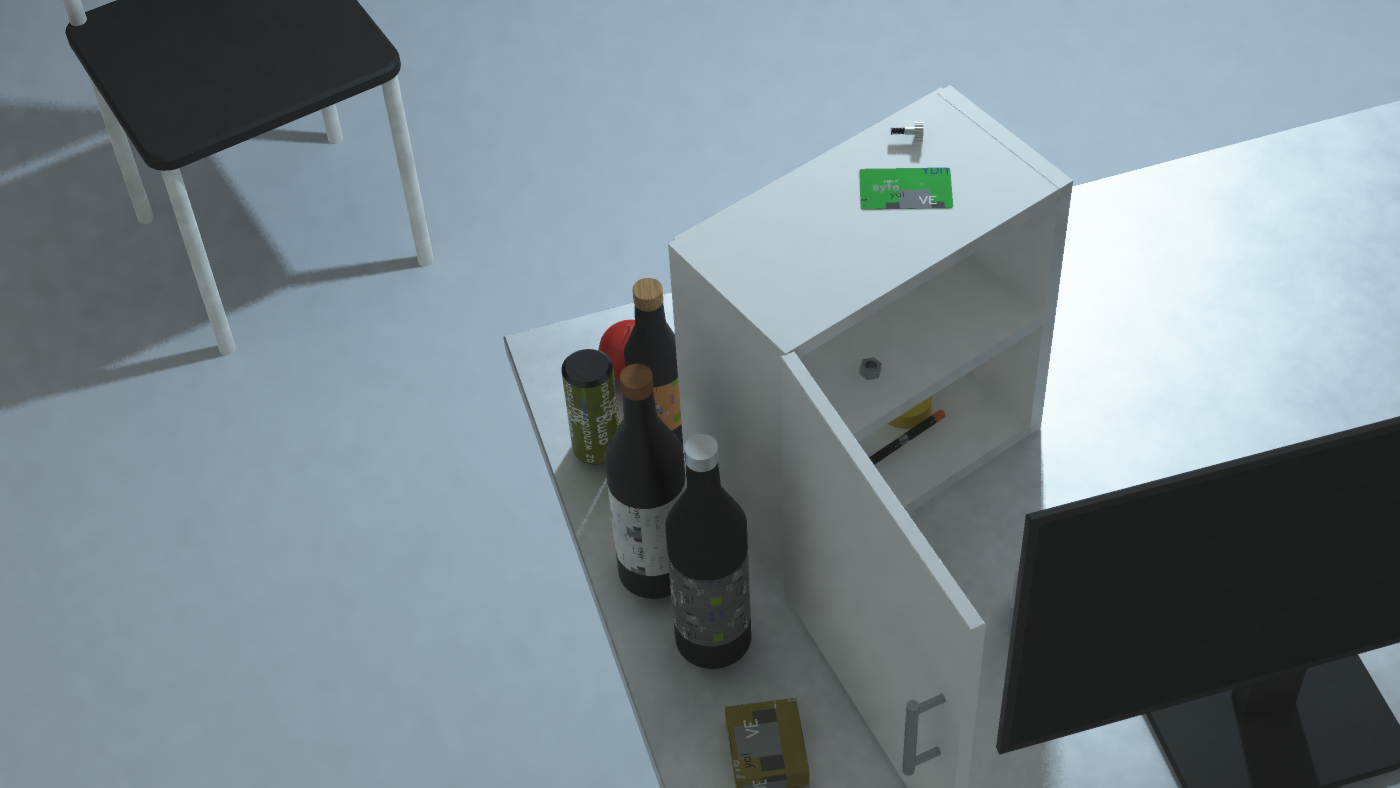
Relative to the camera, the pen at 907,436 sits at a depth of 2.2 m.
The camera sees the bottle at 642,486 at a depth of 2.0 m.
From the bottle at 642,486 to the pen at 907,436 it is 0.4 m.
